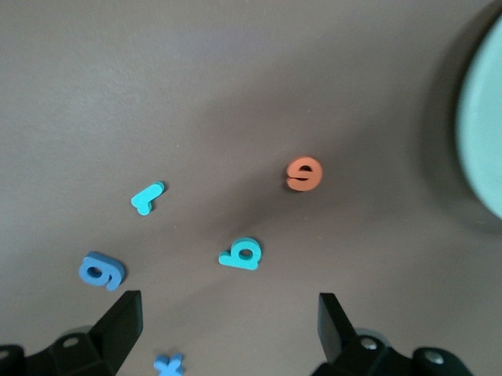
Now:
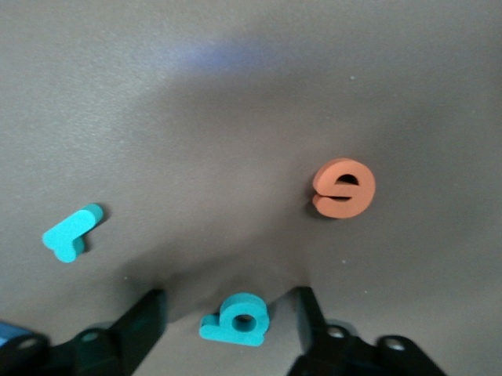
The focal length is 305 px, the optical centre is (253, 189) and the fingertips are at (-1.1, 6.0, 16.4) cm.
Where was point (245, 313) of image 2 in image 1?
[246, 248]
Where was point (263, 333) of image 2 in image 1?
[257, 261]
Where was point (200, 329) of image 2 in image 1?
[219, 258]
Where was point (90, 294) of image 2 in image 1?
[153, 237]
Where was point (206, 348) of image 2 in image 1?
[223, 271]
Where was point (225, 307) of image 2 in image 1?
[234, 244]
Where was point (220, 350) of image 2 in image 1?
[231, 273]
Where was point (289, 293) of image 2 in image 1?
[273, 237]
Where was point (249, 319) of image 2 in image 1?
[249, 252]
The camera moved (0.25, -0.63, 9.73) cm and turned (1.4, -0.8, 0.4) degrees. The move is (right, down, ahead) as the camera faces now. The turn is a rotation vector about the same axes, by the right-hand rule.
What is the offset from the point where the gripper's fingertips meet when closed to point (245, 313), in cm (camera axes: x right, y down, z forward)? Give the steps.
In image 1: (246, 248)
Lens distortion: small
Corrected for the turn = (246, 248) rotated by (-1.4, 0.8, -0.4) degrees = (251, 256)
Disparity in y = 256 − 313 = -57 px
Pixels from centre = 256 − 189 = 67 px
Depth = (focal length × move down − pixels from centre × move ahead) / disparity = (305 × (-0.63) − 67 × 9.73) / (-57) = (-192.15 − 651.91) / (-57) = -844.06 / (-57) = 14.8 cm
Right of the camera = (x − centre x) × depth / focal length = (245 − 253) × 14.8 / 305 = -0.4 cm
Down from the camera = (y − centre y) × depth / focal length = (313 − 189) × 14.8 / 305 = 6.0 cm
Offset = (right, down, depth) − fingertips = (-0.4, 6.0, 14.8) − (-1.1, 6.0, 16.4) = (0.7, 0.0, -1.6) cm
Between the fingers? yes
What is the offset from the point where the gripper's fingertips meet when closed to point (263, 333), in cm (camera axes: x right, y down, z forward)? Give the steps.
In image 1: (257, 261)
Lens distortion: small
Corrected for the turn = (257, 261) rotated by (-1.4, 0.8, -0.4) degrees = (262, 269)
Disparity in y = 269 − 333 = -64 px
Pixels from centre = 269 − 189 = 80 px
Depth = (focal length × move down − pixels from centre × move ahead) / disparity = (305 × (-0.63) − 80 × 9.73) / (-64) = (-192.15 − 778.4) / (-64) = -970.55 / (-64) = 15.2 cm
Right of the camera = (x − centre x) × depth / focal length = (263 − 253) × 15.2 / 305 = 0.5 cm
Down from the camera = (y − centre y) × depth / focal length = (333 − 189) × 15.2 / 305 = 7.2 cm
Offset = (right, down, depth) − fingertips = (0.5, 7.2, 15.2) − (-1.1, 6.0, 16.4) = (1.6, 1.2, -1.2) cm
Between the fingers? maybe
